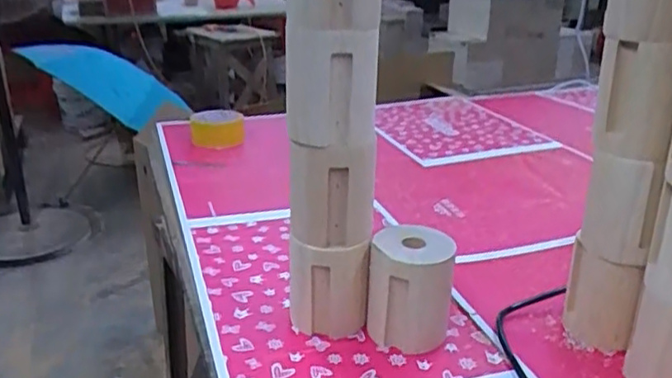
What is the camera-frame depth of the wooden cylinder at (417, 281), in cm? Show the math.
Edge pixels: (419, 225), (405, 354)
Physical span across the view ≈ 12.5 cm
Apparent span = √((419 - 405)² + (354 - 225)²) = 130 px
Focal length ≈ 630 px
Distance = focal length × physical span / apparent span = 630 × 12.5 / 130 = 60.6 cm
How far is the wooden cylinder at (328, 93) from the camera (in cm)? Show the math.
Edge pixels: (327, 30), (327, 146)
Physical span across the view ≈ 10.7 cm
Apparent span = 146 - 30 = 116 px
Distance = focal length × physical span / apparent span = 630 × 10.7 / 116 = 58.1 cm
